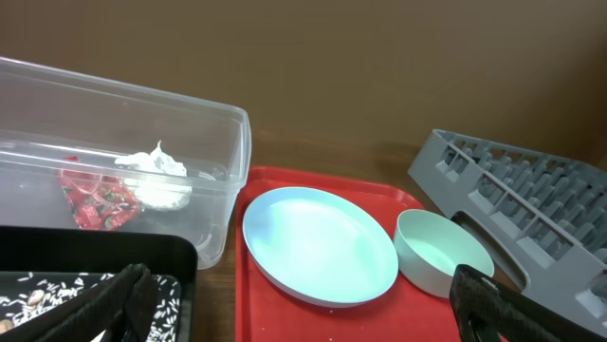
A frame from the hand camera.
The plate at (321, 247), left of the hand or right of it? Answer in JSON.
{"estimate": "right"}
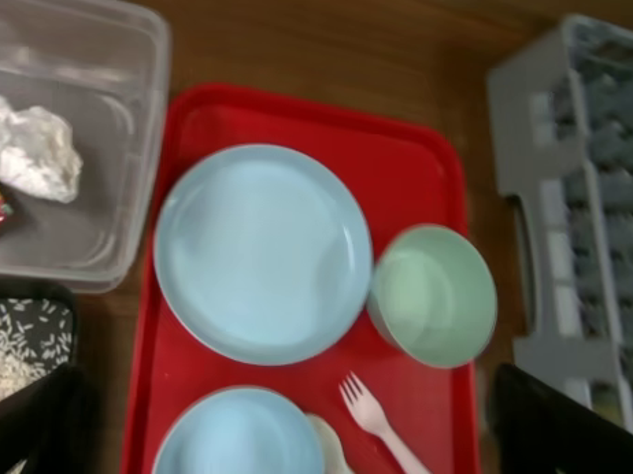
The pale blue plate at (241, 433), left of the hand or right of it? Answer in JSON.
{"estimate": "left"}
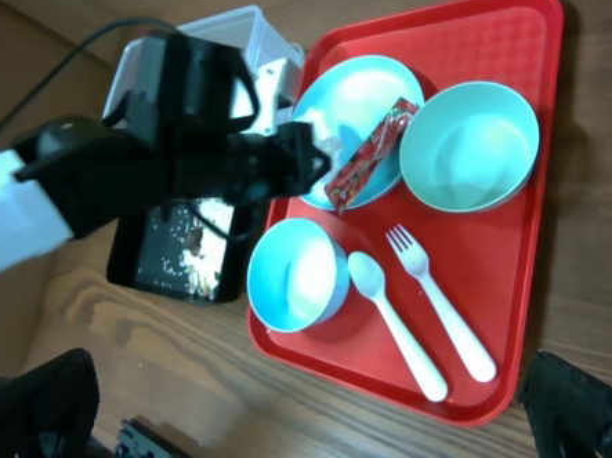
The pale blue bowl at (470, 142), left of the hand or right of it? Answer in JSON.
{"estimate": "right"}
